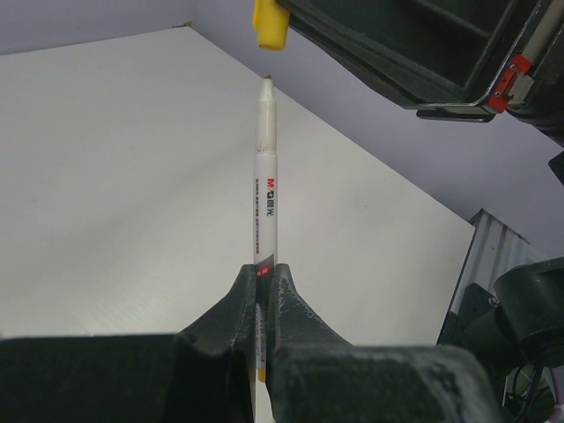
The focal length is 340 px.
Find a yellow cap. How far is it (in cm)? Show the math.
Position in the image: (270, 18)
Edges: (253, 25), (288, 25)
Size in pixels = 288 − 253 = 35 px
Actual size ≈ 1.3 cm
Distance = focal length × actual size ÷ size in pixels = 340 × 1.3 ÷ 35 = 12.6 cm
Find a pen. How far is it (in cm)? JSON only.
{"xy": [265, 250], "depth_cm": 13.9}
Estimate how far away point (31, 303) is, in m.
0.30
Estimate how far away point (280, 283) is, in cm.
11.7
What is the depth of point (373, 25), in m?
0.12
